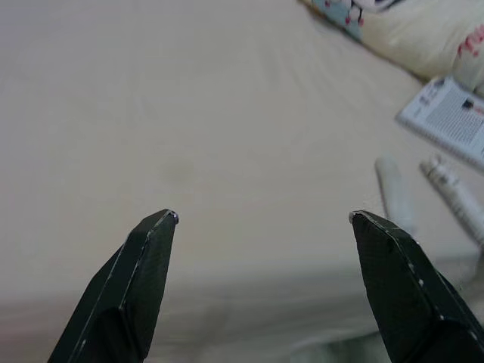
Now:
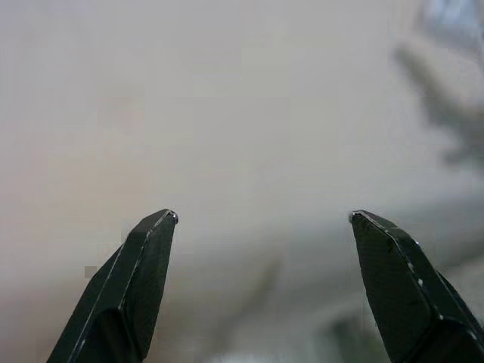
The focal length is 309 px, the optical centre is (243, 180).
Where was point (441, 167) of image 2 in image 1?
hidden
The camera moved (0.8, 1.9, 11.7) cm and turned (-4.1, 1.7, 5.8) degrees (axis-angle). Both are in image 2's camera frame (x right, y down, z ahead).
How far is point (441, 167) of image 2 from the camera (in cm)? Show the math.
Same point in image 1: hidden, so can't triangulate
Depth by eye ≈ 22.9 cm
